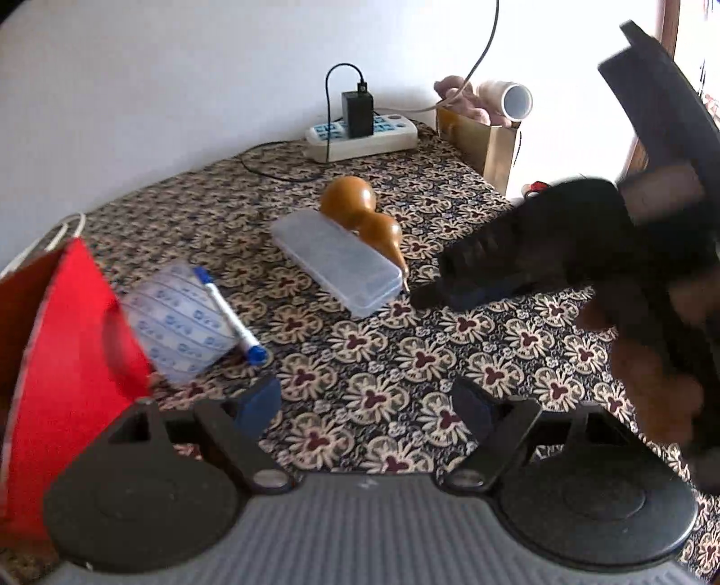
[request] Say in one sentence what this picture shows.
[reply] A gripper's view of a flower-patterned surface with several small household items on it, while a hand holds a black device at the right.
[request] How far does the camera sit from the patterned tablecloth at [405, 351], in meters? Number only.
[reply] 0.247
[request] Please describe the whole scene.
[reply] A surface covered with a dark floral cloth stands against a pale wall, with a clear plastic case, a brown gourd, a marker and a patterned packet lying on it. A power strip with a black adapter and a small bag of items sit at the back, and a red bag is on the left. Dark gripper jaws show at the bottom, and a hand holds a black device on the right.
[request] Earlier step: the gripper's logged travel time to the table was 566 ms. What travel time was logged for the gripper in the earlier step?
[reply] 566 ms
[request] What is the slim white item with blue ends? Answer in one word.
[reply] Marker
